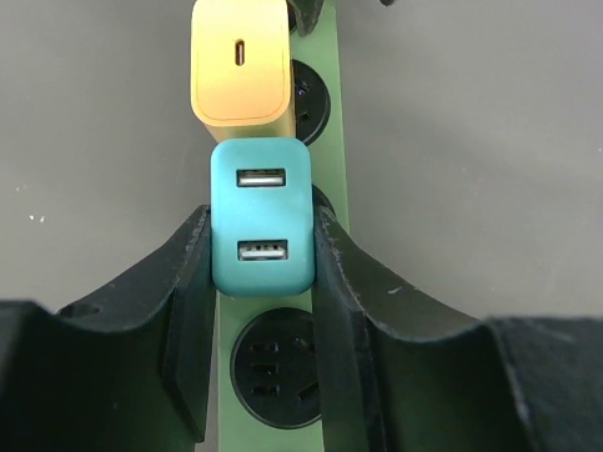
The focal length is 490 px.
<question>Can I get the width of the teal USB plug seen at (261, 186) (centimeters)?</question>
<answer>2.7</answer>
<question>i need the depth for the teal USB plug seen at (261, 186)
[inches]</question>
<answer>5.2</answer>
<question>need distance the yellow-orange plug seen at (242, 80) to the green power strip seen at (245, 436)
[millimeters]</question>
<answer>116</answer>
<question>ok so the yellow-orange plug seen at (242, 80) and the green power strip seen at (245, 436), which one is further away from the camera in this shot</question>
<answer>green power strip</answer>
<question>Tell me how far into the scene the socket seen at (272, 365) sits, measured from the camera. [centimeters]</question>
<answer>15.6</answer>
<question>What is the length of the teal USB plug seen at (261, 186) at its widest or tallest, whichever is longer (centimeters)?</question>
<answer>4.2</answer>
